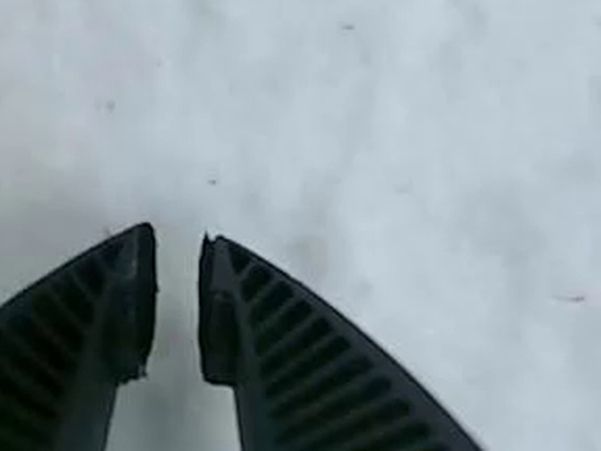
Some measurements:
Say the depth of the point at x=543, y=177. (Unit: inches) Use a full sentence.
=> Along the camera's viewing axis, the point at x=543, y=177 is 6.9 inches out.
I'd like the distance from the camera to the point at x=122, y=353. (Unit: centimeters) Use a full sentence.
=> In this image, the depth of the point at x=122, y=353 is roughly 12.4 centimeters.
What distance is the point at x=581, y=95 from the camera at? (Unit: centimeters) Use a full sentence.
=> Measured from the camera, the point at x=581, y=95 is 17.7 centimeters away.
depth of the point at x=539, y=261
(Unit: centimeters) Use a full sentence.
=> Along the camera's viewing axis, the point at x=539, y=261 is 17.6 centimeters out.
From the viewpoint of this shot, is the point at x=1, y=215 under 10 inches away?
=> yes
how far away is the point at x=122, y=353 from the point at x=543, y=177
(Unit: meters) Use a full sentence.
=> The point at x=543, y=177 and the point at x=122, y=353 sit about 0.089 meters from each other.
